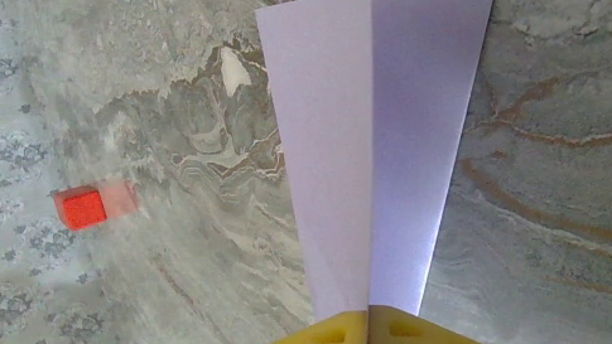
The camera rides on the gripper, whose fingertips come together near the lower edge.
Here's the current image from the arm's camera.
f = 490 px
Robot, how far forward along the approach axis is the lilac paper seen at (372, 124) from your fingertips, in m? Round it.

In the pointing direction, the distance still to close between the jaws and the lilac paper seen at (372, 124) is 0.03m.

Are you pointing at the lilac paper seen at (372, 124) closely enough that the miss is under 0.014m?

No

